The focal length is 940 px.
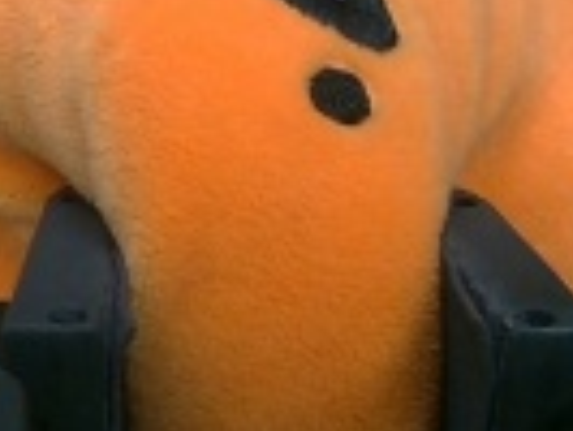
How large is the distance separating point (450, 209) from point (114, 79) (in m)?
0.037

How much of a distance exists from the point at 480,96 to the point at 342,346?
32 mm

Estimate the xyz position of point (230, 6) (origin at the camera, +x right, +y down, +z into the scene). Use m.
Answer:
(-0.005, -0.019, 0.086)

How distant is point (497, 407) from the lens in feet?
0.249

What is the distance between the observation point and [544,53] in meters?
0.106

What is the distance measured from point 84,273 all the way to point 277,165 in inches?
0.75

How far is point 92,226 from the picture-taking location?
0.288 ft

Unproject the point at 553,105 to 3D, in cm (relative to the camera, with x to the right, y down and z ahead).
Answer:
(2.9, -1.2, 10.5)

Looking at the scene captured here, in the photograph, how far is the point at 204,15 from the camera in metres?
0.085

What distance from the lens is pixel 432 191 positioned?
87mm

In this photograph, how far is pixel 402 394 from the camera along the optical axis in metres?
0.084

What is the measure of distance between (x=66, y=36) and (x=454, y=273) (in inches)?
1.63

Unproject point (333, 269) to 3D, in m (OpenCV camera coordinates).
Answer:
(0.004, 0.005, 0.081)

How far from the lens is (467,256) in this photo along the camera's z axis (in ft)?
0.287

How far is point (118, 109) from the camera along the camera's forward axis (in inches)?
3.21

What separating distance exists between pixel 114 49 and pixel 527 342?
0.140ft

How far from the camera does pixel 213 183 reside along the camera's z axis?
8.0cm
